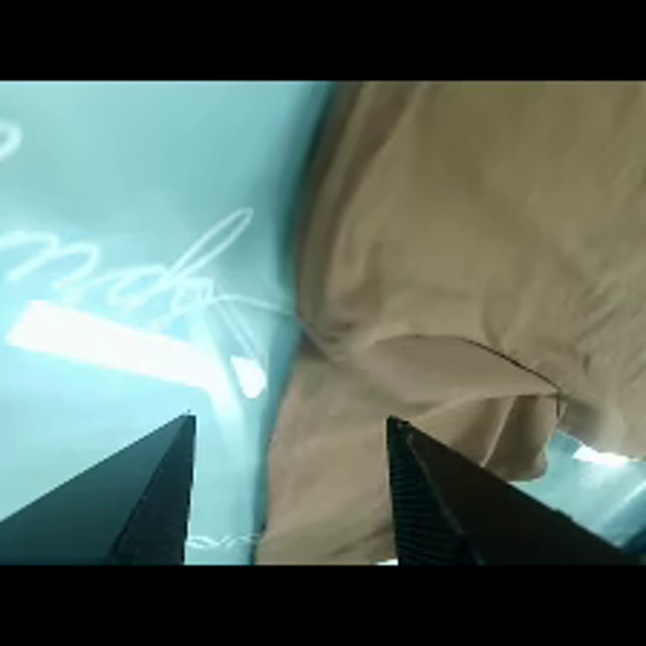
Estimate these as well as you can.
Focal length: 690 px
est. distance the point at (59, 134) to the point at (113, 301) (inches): 2.1
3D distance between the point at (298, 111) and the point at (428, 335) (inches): 5.1
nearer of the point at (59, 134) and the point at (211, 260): point at (59, 134)
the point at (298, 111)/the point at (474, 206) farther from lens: point at (474, 206)
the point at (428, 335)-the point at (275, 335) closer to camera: point at (275, 335)
